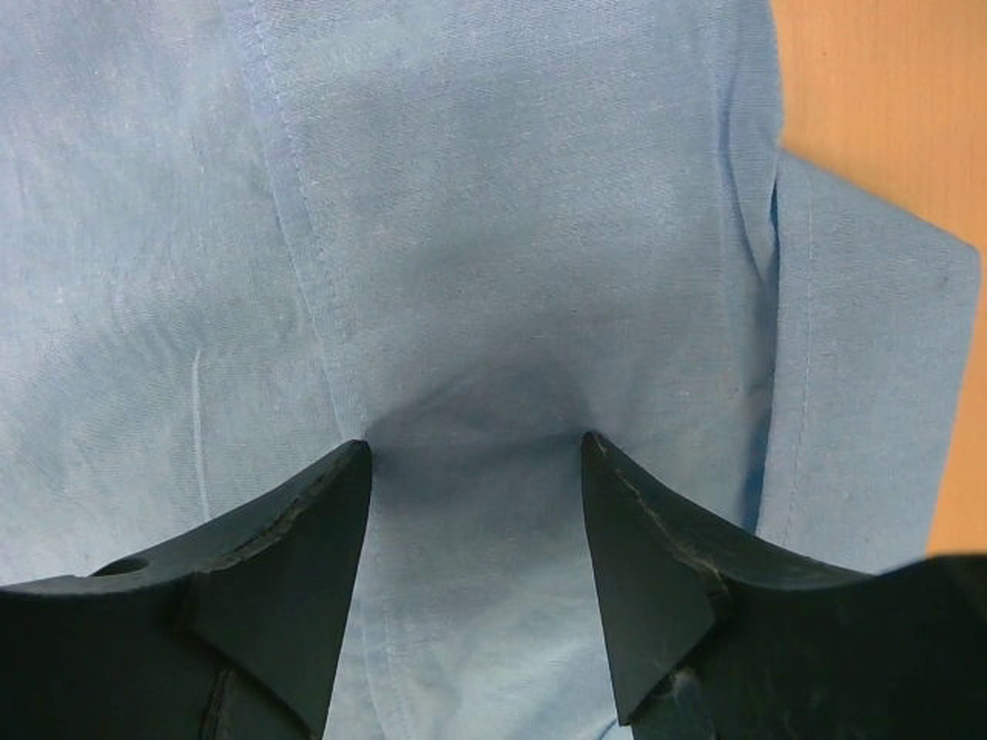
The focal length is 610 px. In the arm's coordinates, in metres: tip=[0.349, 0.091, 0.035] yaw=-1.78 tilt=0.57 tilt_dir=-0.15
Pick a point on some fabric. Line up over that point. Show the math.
Fabric: pixel (508, 201)
Spot straight below the gripper: (475, 450)
Offset right in the picture ≈ 0.009 m
Offset up in the picture ≈ 0.059 m
Picture right, in the arm's axes = (cos(yaw), sin(yaw)) = (cos(-1.78), sin(-1.78)) = (-0.208, -0.978)
Picture up, in the arm's axes = (-sin(yaw), cos(yaw)) = (0.978, -0.208)
Move = offset right · picture right + offset up · picture up = 0.009 · (-0.208, -0.978) + 0.059 · (0.978, -0.208) = (0.056, -0.021) m
New position = tip + move = (0.349, 0.091) + (0.056, -0.021) = (0.405, 0.070) m
Length of the move = √(0.056² + (-0.021)²) = 0.060 m
Lined up already (within 0.02 m)? 0.060 ≥ 0.02, so no
